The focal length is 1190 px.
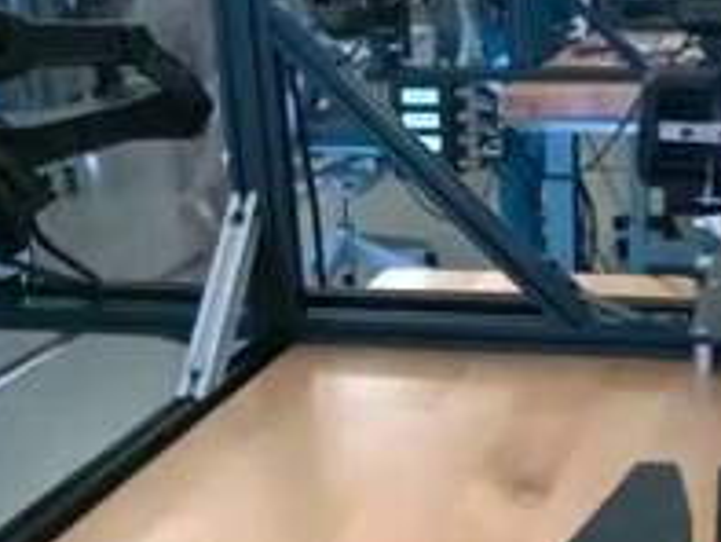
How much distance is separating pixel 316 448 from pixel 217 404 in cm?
10.8

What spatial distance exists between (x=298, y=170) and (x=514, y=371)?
0.216 metres

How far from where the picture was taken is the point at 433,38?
2338 mm

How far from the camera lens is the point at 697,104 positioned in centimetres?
59.3

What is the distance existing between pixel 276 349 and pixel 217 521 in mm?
259

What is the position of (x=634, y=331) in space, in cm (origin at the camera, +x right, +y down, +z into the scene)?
(18.5, 4.1, 78.0)

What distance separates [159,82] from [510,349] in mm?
360

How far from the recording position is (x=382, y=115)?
806 millimetres

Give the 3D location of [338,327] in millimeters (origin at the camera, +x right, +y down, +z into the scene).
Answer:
(-12, 41, 862)

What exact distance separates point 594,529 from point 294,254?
782 millimetres

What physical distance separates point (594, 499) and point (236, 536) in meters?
0.178

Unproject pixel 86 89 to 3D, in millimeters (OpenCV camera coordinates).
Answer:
(-207, -141, 991)

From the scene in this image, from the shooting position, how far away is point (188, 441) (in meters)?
0.722

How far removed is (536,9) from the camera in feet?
7.615

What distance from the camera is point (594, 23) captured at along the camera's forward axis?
7.825 feet

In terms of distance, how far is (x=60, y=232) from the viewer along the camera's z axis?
1043 mm

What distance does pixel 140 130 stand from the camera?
0.962 meters

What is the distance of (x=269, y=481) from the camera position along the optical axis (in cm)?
65.4
